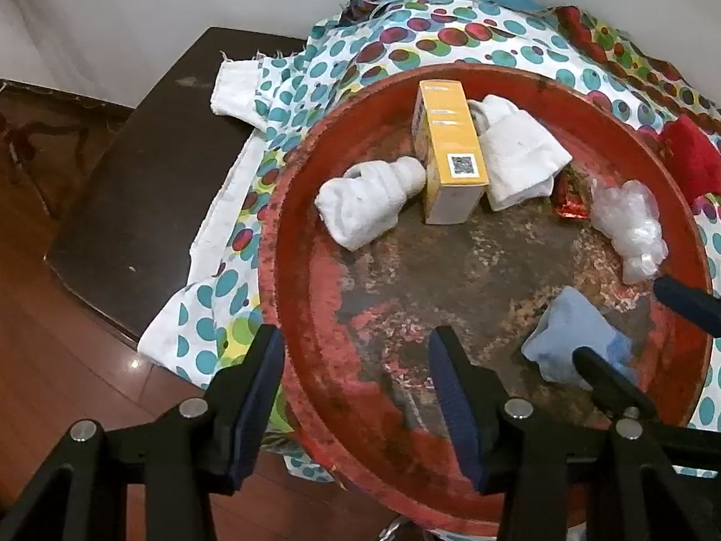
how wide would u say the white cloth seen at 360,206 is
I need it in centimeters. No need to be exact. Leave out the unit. 4
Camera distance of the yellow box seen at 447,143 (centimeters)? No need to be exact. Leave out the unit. 22
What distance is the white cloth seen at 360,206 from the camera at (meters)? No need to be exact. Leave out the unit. 0.21
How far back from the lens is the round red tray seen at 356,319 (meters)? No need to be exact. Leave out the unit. 0.23
